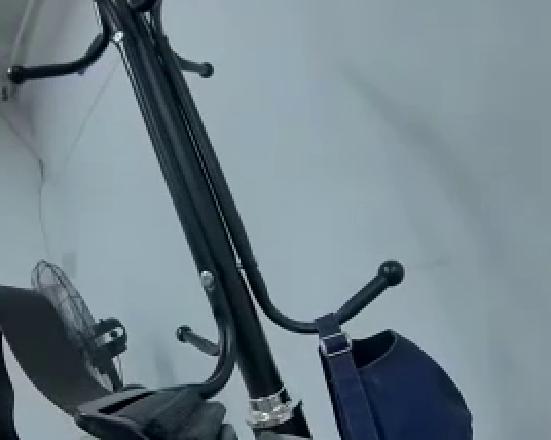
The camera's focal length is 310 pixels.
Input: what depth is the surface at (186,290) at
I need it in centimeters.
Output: 118.7 centimeters
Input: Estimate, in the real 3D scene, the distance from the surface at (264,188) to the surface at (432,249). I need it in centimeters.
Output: 47.8 centimeters
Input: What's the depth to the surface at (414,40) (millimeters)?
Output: 678 millimeters
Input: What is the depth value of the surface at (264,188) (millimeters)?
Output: 924 millimeters
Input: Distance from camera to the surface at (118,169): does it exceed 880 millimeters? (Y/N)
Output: Y
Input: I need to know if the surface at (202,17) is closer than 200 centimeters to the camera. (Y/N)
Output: Y
